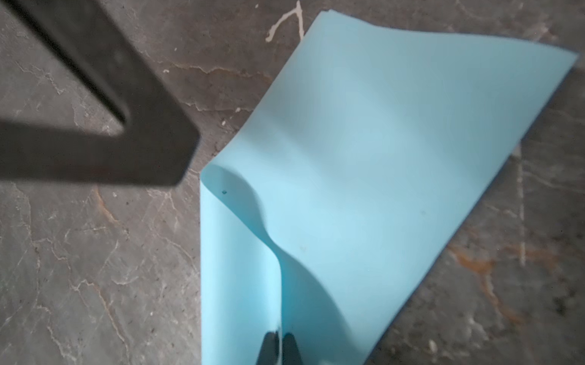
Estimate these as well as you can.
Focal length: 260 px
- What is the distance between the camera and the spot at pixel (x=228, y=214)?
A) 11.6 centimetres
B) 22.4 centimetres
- A
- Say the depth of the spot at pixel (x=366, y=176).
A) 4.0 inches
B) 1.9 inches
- A
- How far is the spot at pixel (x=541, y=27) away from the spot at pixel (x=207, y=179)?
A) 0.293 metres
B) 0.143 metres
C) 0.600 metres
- B
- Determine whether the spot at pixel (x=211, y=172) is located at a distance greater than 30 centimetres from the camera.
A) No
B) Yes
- A
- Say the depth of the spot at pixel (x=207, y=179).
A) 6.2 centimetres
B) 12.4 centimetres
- B
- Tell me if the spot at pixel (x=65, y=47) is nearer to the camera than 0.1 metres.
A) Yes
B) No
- A
